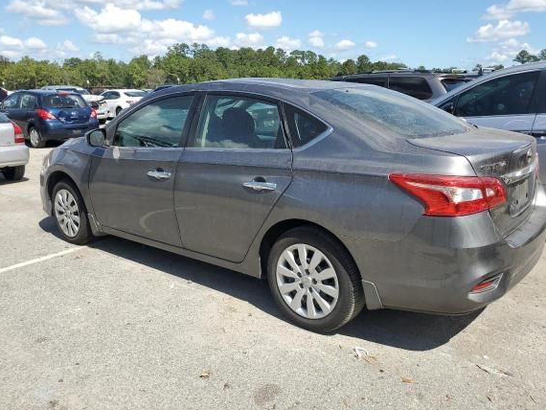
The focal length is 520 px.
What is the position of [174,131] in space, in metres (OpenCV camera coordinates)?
(-0.80, -0.59, 4.20)

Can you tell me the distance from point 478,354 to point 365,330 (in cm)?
72

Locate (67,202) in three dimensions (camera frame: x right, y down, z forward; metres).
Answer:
(-2.09, -0.02, 5.28)

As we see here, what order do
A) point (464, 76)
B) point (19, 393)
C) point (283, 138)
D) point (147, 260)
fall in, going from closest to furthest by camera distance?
point (19, 393), point (283, 138), point (147, 260), point (464, 76)

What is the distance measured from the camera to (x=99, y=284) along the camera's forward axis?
4.37m

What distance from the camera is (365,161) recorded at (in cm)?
305

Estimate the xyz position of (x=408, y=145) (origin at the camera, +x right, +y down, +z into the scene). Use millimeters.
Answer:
(798, -353, 3035)

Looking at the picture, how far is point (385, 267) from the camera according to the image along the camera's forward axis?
300 cm

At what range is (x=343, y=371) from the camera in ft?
9.85

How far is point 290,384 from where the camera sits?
2.88 m

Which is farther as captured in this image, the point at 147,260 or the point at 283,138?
the point at 147,260

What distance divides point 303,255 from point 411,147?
0.97 meters

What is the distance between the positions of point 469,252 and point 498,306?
125 centimetres

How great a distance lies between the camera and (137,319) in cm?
370

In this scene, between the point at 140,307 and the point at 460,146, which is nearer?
the point at 460,146

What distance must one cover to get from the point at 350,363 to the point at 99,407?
4.71 feet

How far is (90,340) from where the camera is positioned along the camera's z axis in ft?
11.2

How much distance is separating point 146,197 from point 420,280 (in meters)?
2.42

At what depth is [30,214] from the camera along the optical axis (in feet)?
22.6

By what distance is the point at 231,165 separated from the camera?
12.1 feet

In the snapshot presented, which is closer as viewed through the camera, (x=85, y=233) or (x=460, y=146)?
(x=460, y=146)

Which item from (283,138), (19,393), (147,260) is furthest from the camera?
(147,260)

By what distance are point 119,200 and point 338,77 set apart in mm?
7044
